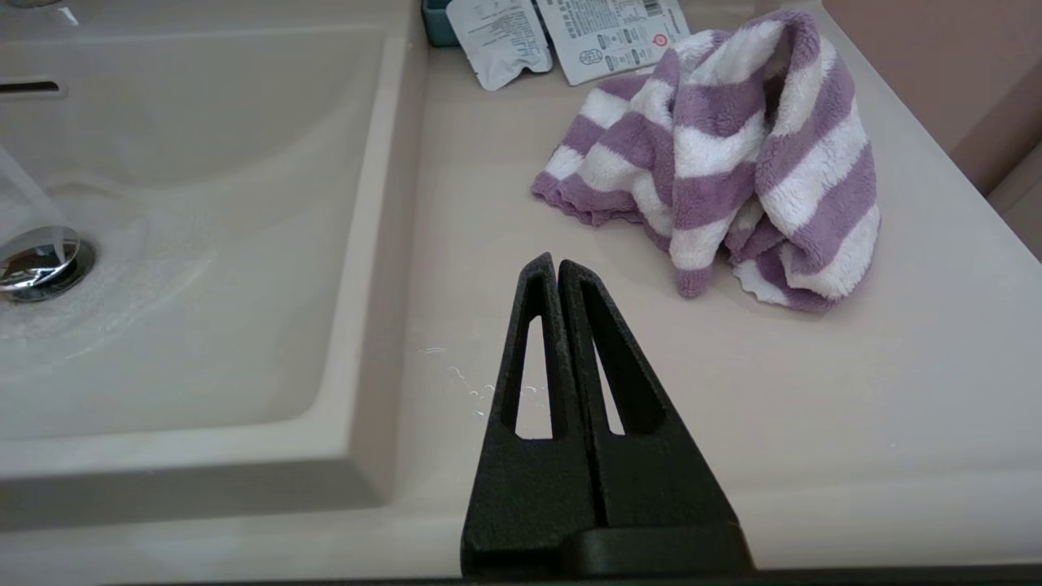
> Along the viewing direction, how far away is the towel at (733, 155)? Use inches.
Approximately 10.3 in
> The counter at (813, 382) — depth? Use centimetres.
Approximately 26.6 cm
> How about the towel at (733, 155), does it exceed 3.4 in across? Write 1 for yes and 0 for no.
1
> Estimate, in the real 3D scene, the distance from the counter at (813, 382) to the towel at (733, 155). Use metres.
Approximately 0.123 m
